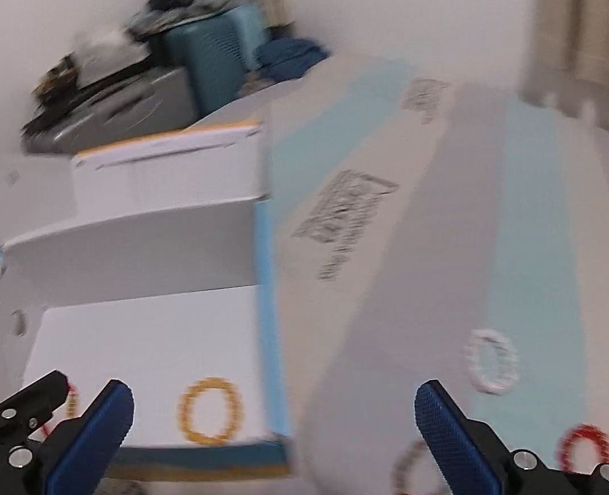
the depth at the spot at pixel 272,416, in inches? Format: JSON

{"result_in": 7.1}

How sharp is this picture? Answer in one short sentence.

The picture is rather soft and blurry.

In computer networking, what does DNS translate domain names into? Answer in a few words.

IP addresses

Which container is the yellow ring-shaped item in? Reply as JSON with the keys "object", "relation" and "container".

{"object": "yellow ring-shaped item", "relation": "in", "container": "open white box"}

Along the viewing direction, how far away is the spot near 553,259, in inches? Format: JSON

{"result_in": 17.2}

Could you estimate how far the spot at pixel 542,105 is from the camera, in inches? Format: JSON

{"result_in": 33.7}

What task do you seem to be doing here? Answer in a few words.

Putting bracelets into a box

